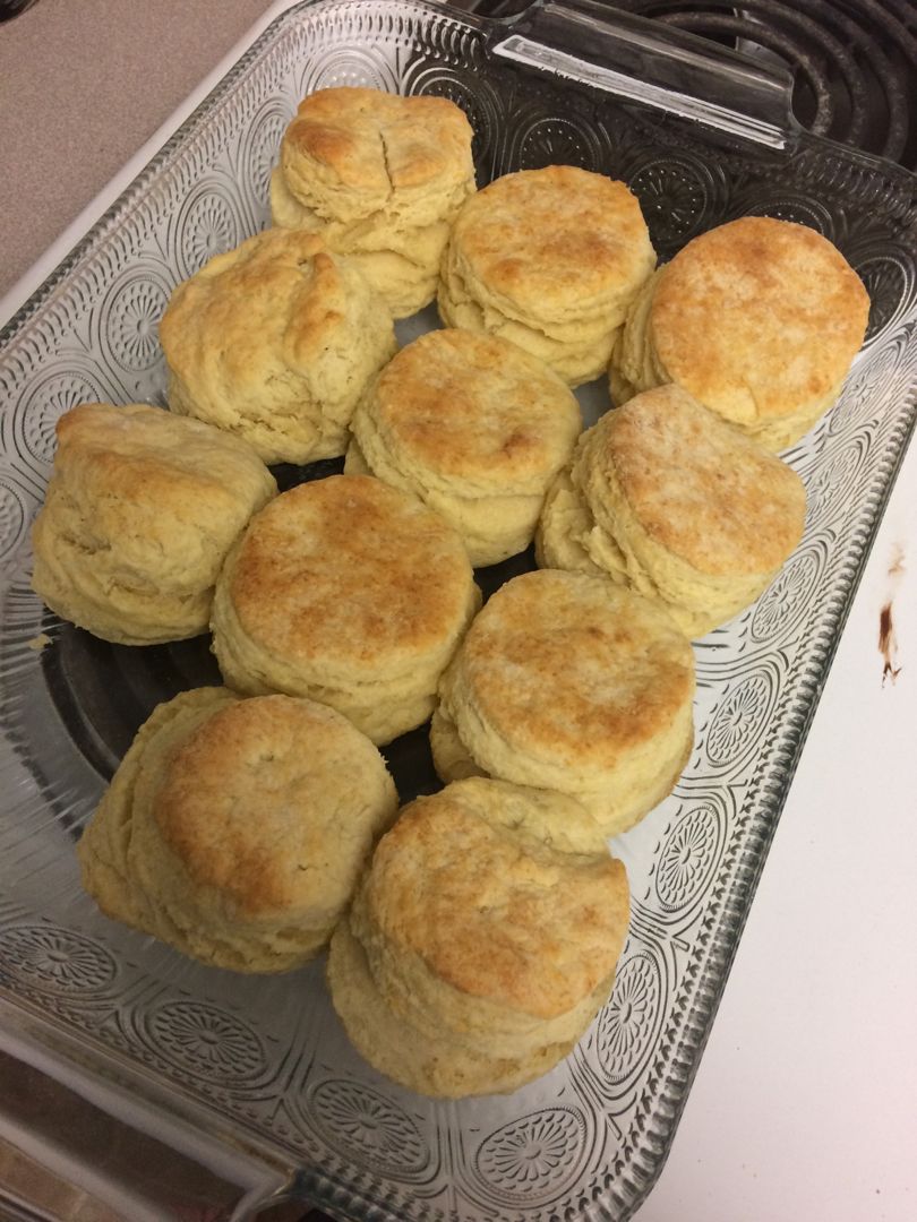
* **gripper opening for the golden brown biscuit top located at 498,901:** 6 centimeters
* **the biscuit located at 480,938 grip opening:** 6 centimeters
